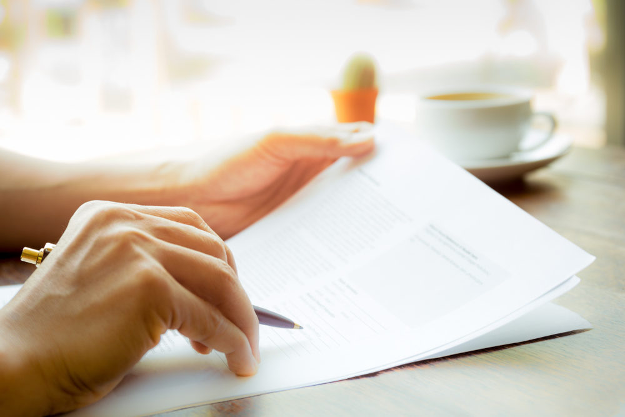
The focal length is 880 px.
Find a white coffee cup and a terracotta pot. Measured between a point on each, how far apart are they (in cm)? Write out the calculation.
White coffee cup: at (480, 122), depth ~ 65.3 cm
Terracotta pot: at (355, 105), depth ~ 75.6 cm
Gap in the image plane ~ 9.2 cm
Depth gap = 75.6 - 65.3 = 10.3 cm
Straight-line distance = sqrt(gap in the image plane**2 + depth gap**2) = sqrt(9.2**2 + 10.3**2) = 13.8 cm
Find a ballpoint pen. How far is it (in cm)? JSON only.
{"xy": [259, 311], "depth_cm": 46.1}
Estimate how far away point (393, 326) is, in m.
0.47
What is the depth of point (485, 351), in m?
0.46
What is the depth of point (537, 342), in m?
0.46
